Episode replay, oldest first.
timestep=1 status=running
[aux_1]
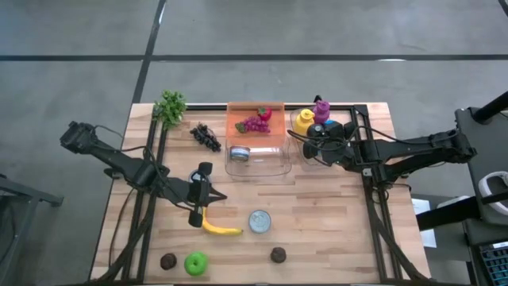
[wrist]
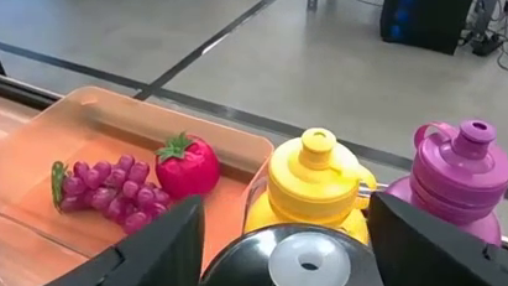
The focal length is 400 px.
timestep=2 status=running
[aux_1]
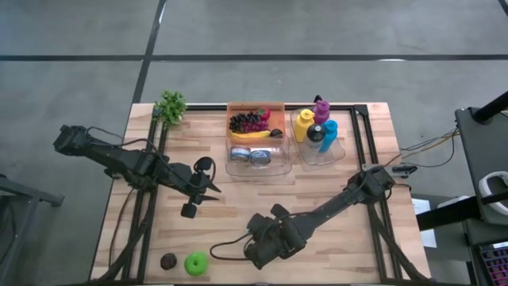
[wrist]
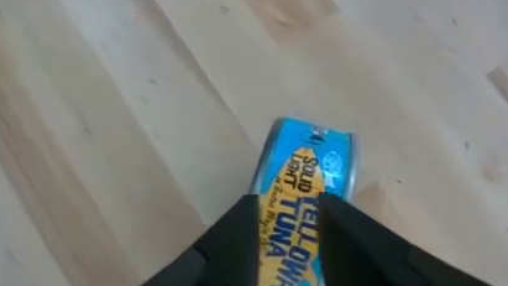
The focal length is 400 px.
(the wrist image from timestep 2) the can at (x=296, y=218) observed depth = 0.13 m.
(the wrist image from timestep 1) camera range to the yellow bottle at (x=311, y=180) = 0.19 m.
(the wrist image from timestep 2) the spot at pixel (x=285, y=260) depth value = 0.13 m.
